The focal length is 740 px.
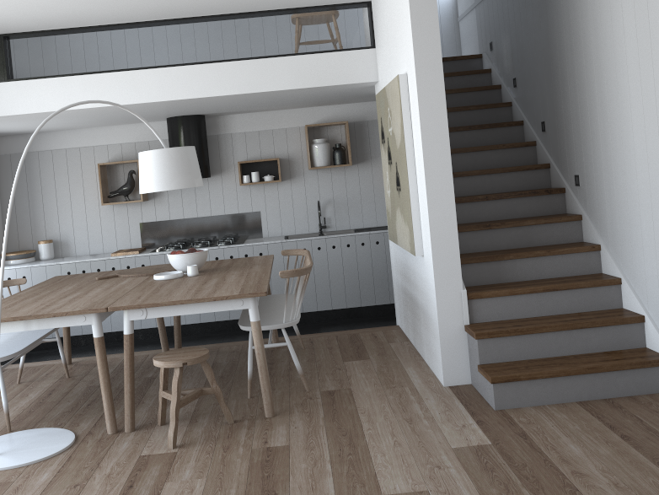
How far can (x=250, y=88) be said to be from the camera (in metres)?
6.28

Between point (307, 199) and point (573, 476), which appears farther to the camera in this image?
point (307, 199)

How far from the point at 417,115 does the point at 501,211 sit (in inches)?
50.2

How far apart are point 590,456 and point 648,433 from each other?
0.42 m

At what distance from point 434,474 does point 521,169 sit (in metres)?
3.00

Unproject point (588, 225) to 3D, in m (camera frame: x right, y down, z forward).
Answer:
(1.80, -0.16, 5.22)

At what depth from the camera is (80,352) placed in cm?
745

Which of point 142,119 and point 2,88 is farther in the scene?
point 2,88

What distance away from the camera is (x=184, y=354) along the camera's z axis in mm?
4324

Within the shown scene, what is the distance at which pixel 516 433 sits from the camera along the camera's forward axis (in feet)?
12.8

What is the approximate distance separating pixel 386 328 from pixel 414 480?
10.5ft

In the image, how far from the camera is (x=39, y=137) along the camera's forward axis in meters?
8.08

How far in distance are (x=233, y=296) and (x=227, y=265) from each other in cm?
158

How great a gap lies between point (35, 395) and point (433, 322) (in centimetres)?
293

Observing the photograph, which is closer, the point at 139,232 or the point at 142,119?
the point at 142,119

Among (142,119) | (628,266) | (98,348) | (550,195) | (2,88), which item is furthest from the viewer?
(2,88)

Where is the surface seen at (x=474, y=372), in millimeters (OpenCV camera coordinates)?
(892, 763, 4700)

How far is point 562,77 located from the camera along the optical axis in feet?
17.7

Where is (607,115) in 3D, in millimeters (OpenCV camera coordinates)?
(1770, -840, 4744)

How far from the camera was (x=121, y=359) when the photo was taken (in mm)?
6363

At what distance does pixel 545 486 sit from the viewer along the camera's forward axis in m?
3.29

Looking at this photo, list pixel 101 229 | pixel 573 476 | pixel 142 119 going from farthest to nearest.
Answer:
pixel 101 229 > pixel 142 119 > pixel 573 476

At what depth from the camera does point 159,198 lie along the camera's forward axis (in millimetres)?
8207
